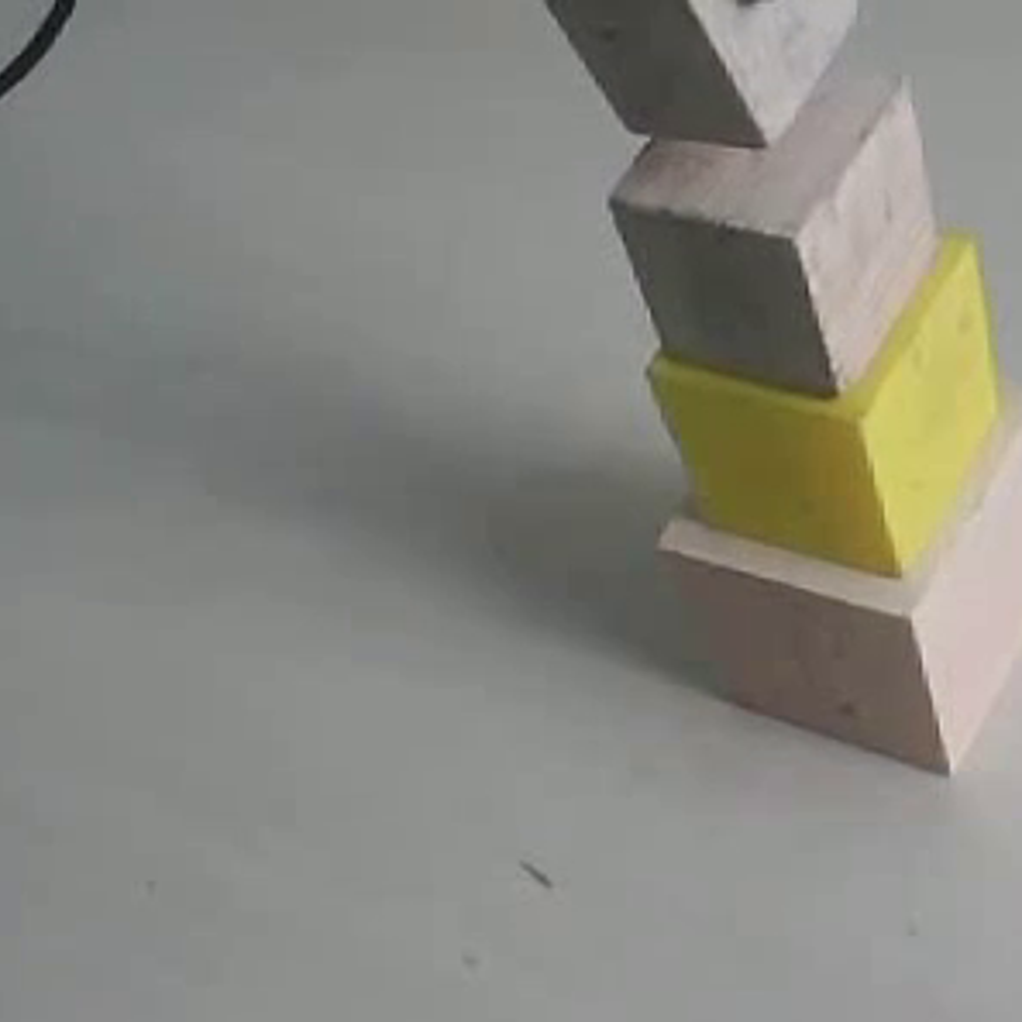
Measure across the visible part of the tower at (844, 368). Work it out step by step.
Physical span ≈ 8.5 cm
Endpoints: (660, 405), (994, 338)
Span in pixels = sqrt((994 - 660)^2 + (405 - 338)^2) = 341 px
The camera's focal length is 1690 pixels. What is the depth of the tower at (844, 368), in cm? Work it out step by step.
Depth = focal length * physical span / span in pixels = 1690 * 8.5 / 341 = 42.1 cm
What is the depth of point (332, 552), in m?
0.599
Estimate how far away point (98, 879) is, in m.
0.547
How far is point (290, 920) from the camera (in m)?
0.521
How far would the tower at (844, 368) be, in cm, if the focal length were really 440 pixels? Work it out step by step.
Depth = focal length * physical span / span in pixels = 440 * 8.5 / 341 = 11.0 cm
